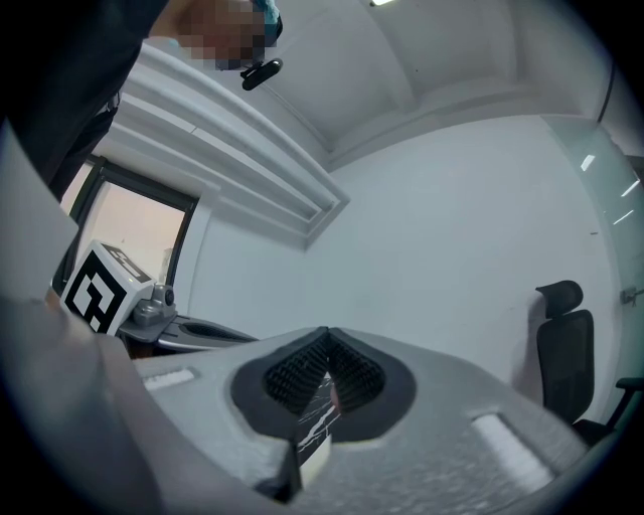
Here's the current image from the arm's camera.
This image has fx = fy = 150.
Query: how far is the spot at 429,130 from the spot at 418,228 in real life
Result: approx. 4.0 feet
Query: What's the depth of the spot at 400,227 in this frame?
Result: approx. 3.6 feet
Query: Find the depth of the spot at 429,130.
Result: approx. 3.8 feet
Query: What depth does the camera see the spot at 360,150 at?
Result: approx. 5.7 feet
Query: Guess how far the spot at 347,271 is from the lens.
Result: approx. 4.2 feet
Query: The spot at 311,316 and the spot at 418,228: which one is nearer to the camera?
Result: the spot at 418,228
